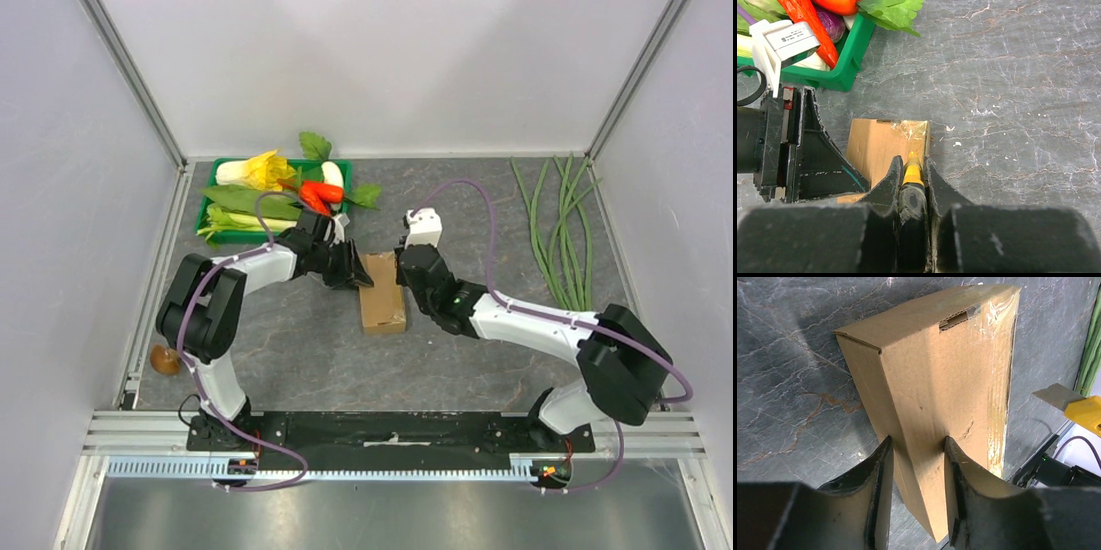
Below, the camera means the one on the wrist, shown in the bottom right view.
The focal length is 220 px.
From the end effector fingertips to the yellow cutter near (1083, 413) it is 98 millimetres.
